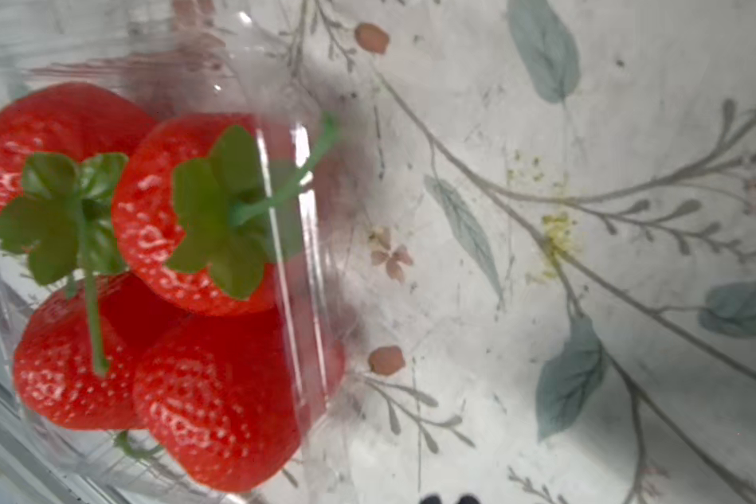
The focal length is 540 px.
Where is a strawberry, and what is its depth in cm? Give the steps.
Position in the image: (212, 376)
Edges: (138, 416), (293, 392)
Apparent size = sqrt((293 - 138)^2 + (416 - 392)^2) = 157 px
Actual size ≈ 3.2 cm
Depth = focal length * actual size / apparent size = 540 * 3.2 / 157 = 11.0 cm
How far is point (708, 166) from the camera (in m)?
0.10
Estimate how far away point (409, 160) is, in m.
0.12
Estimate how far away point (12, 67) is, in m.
0.16
